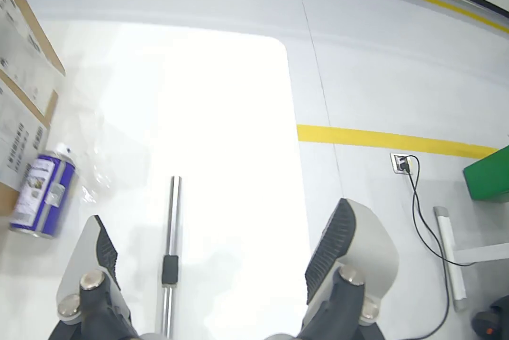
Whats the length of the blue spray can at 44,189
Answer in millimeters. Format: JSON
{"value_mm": 94}
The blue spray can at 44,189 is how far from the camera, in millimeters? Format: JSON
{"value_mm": 248}
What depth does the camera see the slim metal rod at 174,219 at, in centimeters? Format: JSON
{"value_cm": 29.2}
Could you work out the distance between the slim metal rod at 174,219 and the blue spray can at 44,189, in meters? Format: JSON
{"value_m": 0.148}
